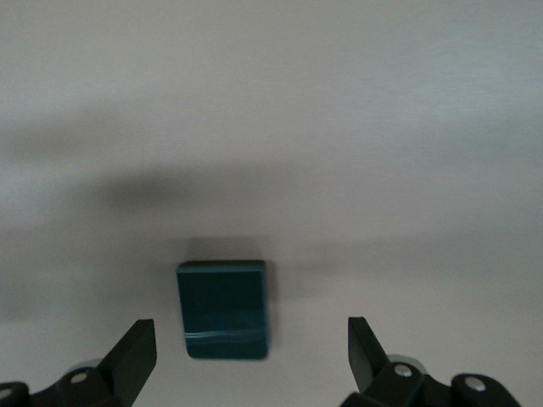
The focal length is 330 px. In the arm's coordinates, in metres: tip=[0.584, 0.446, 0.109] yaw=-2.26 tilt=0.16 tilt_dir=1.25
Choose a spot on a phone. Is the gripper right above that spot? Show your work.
Phone: at (222, 310)
Spot straight below the gripper: (278, 256)
Offset right in the image ≈ -0.043 m
Offset up in the image ≈ -0.041 m
Image right, in the arm's axes = (cos(yaw), sin(yaw)) = (cos(-2.26), sin(-2.26)) = (-0.636, -0.772)
Image up, in the arm's axes = (-sin(yaw), cos(yaw)) = (0.772, -0.636)
Move = offset right · image right + offset up · image up = -0.043 · (-0.636, -0.772) + (-0.041) · (0.772, -0.636) = (-0.004, 0.059) m
Goal = tip + move = (0.584, 0.446) + (-0.004, 0.059) = (0.580, 0.505) m
Length of the move = √((-0.004)² + 0.059²) = 0.059 m
Lined up (within 0.02 m)? 0.059 ≥ 0.02, so no
